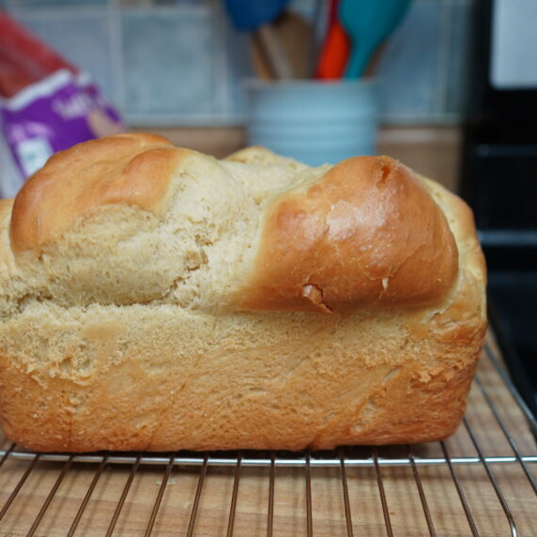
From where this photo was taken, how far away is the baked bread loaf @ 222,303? 17.8 inches
